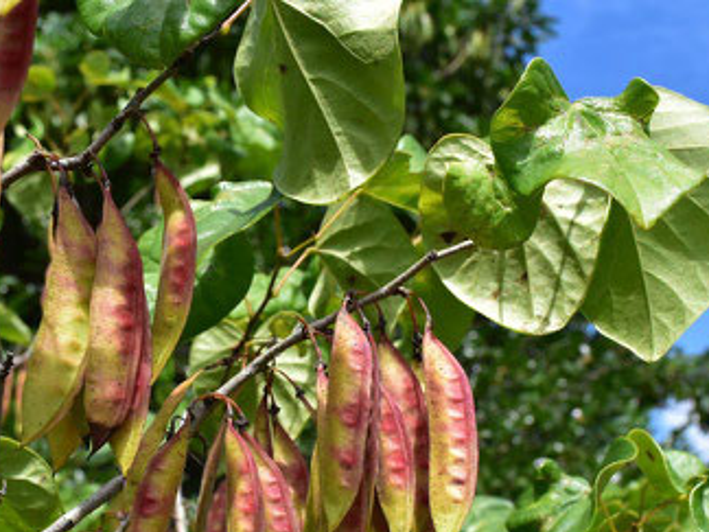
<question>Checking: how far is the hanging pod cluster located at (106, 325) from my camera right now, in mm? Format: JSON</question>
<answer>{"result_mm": 446}</answer>
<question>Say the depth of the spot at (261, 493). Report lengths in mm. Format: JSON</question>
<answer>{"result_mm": 481}</answer>
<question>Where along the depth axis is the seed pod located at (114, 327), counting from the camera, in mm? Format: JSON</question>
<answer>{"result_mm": 446}</answer>
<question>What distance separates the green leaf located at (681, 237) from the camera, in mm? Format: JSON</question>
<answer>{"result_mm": 534}</answer>
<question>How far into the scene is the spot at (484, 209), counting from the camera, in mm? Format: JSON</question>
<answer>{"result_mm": 510}</answer>
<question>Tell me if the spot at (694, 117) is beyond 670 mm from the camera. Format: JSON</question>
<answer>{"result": false}</answer>
